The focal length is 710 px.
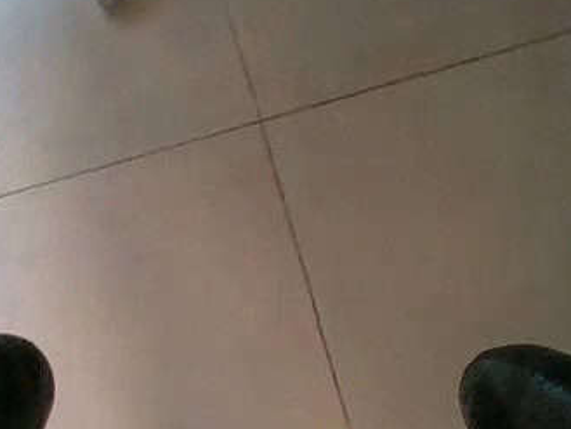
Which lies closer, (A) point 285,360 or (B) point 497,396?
(B) point 497,396

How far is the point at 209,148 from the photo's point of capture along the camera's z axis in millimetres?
699

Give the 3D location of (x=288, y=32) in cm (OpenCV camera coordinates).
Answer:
(0.1, -17.8, 72.2)

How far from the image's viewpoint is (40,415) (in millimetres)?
106

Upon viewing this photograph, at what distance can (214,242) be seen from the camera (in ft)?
2.238

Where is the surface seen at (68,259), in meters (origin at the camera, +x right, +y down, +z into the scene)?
(-0.214, 0.045, 0.674)

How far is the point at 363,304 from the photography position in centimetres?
67.9

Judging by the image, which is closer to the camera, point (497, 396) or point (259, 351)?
point (497, 396)

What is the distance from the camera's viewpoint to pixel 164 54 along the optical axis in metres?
0.714

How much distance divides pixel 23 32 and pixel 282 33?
26.5 cm

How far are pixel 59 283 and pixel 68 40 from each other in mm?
249

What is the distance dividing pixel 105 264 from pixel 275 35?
0.928ft

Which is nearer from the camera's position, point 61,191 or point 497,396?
point 497,396

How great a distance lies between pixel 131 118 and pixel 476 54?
0.344 metres

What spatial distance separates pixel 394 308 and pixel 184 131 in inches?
10.53

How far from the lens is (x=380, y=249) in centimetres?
68.9

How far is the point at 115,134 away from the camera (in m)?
0.699

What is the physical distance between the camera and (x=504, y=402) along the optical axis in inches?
3.82

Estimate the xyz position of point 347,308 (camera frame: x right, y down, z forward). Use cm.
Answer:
(5.9, 9.1, 67.7)

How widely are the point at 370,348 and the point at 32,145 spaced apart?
391 mm

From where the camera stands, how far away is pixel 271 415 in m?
0.655
